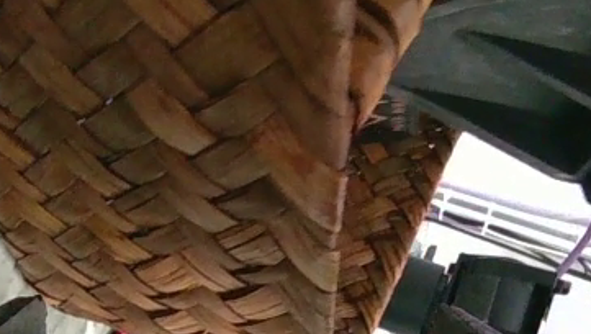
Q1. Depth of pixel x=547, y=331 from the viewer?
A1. Somewhere near 0.491 m.

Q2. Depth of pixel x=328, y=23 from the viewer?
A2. Somewhere near 0.077 m.

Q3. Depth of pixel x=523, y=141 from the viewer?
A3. Somewhere near 0.197 m.

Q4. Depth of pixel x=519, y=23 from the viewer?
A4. Somewhere near 0.181 m.

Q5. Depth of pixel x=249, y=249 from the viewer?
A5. Somewhere near 0.111 m.

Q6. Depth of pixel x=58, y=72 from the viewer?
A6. Somewhere near 0.101 m.

